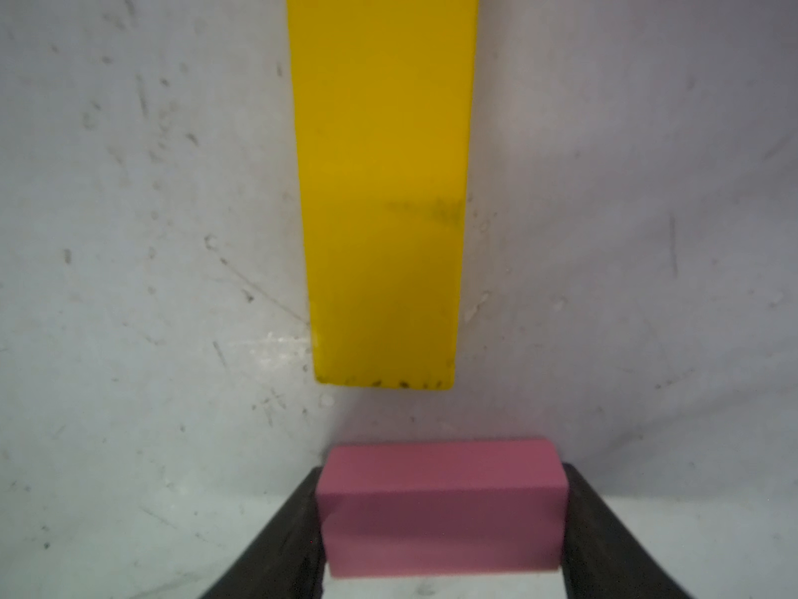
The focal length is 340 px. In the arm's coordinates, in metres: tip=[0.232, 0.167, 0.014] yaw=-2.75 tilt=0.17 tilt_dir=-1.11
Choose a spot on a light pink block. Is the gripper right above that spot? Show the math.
Light pink block: at (442, 513)
Where the gripper would land: (441, 485)
Gap right in the picture ≈ 0.001 m
Gap up in the picture ≈ 0.005 m (measured parallel to the ground, though from here the point appears below the landing spot)
Picture right, in the arm's axes = (cos(yaw), sin(yaw)) = (cos(-2.75), sin(-2.75)) = (-0.924, -0.382)
Picture up, in the arm's axes = (-sin(yaw), cos(yaw)) = (0.382, -0.924)
Move = gap right × picture right + gap up × picture up = 0.001 × (-0.924, -0.382) + 0.005 × (0.382, -0.924) = (0.001, -0.005) m
Target = tip + move = (0.232, 0.167) + (0.001, -0.005) = (0.233, 0.162) m
Length of the move = √(0.001² + (-0.005)²) = 0.005 m
Lined up (within 0.02 m)? 0.005 < 0.02, so yes
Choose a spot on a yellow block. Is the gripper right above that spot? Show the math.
Yellow block: at (382, 207)
Where the gripper would land: (441, 485)
Gap right in the picture ≈ -0.011 m
Gap up in the picture ≈ 0.073 m
Picture right, in the arm's axes = (cos(yaw), sin(yaw)) = (cos(-2.75), sin(-2.75)) = (-0.924, -0.382)
Picture up, in the arm's axes = (-sin(yaw), cos(yaw)) = (0.382, -0.924)
Move = gap right × picture right + gap up × picture up = -0.011 × (-0.924, -0.382) + 0.073 × (0.382, -0.924) = (0.038, -0.063) m
Target = tip + move = (0.232, 0.167) + (0.038, -0.063) = (0.270, 0.104) m
Length of the move = √(0.038² + (-0.063)²) = 0.074 m
Lined up (within 0.02 m)? 0.074 ≥ 0.02, so no
